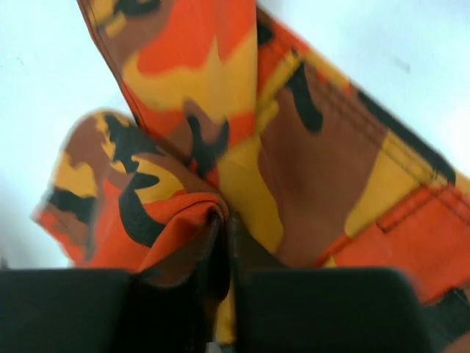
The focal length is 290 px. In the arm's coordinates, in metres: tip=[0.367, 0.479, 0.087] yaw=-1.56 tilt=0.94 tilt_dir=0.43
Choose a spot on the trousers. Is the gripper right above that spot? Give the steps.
Trousers: at (183, 213)
Spot straight below the gripper: (243, 210)
Error right in the image: about -0.019 m
Error up in the image: about 0.001 m
Image right, in the arm's axes = (cos(yaw), sin(yaw)) = (cos(-1.56), sin(-1.56)) = (0.011, -1.000)
Image up, in the arm's axes = (-sin(yaw), cos(yaw)) = (1.000, 0.011)
Move = error right * image right + error up * image up = -0.019 * (0.011, -1.000) + 0.001 * (1.000, 0.011) = (0.001, 0.019) m
New position = tip + move = (0.367, 0.479) + (0.001, 0.019) = (0.368, 0.498) m
Distance to move = sqrt(0.001^2 + 0.019^2) = 0.019 m
Lined up (within 0.02 m)? 0.019 < 0.02, so yes
